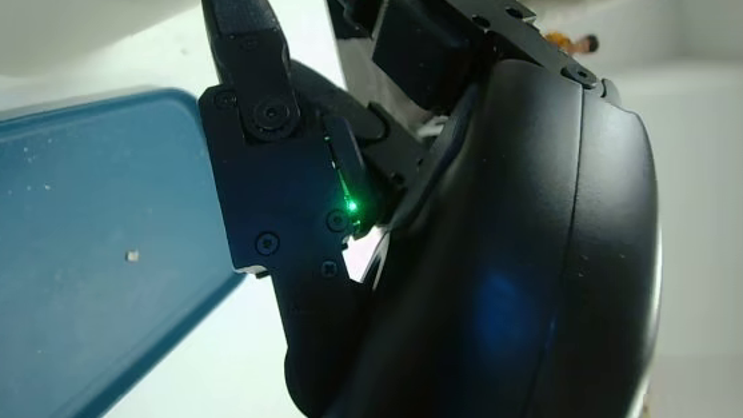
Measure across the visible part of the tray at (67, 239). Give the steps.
Real size ≈ 19.0 cm
Edges: (100, 100), (100, 417)
Size in the image = 417 - 100 = 317 px
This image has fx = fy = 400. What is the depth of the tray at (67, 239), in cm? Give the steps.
Distance from the camera = focal length · real size / size in the image = 400 · 19.0 / 317 = 24.0 cm
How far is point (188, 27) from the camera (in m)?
0.333
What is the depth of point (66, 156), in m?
0.234
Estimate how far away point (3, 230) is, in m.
0.202
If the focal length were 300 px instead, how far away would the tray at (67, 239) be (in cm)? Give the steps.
Distance from the camera = focal length · real size / size in the image = 300 · 19.0 / 317 = 18.0 cm
